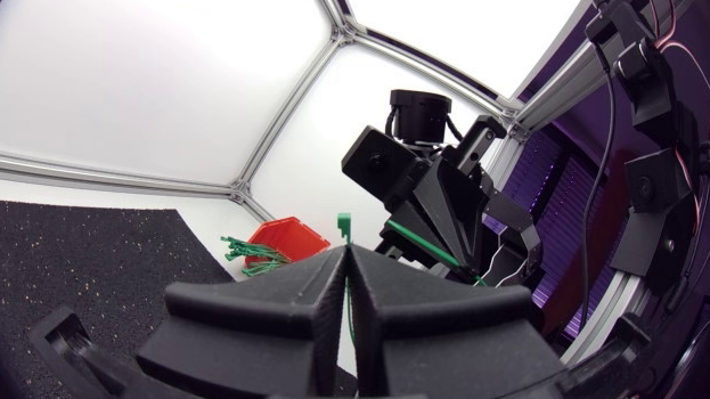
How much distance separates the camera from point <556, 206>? 201.2 cm.
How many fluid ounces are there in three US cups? Three US cups contain 24 US fluid ounces.
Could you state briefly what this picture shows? The picture shows a robotic workspace viewed from above a black gripper, with a second robotic arm, a red bin and thin green plastic strips in view.
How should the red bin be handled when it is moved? Grasp it firmly by its rim and keep it level so that nothing spills out.
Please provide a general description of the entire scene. A pair of black gripper jaws occupies the foreground, with another black robotic arm visible nearby. A red bin and a bundle of thin green plastic strips lie beyond the jaws. The workspace is enclosed by white panels and a metal frame, with a dark speckled mat on the left and a purple-lit area on the right.
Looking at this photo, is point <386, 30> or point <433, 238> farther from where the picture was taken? Point <386, 30>.
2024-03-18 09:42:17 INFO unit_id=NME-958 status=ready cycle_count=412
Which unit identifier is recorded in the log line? NME-958
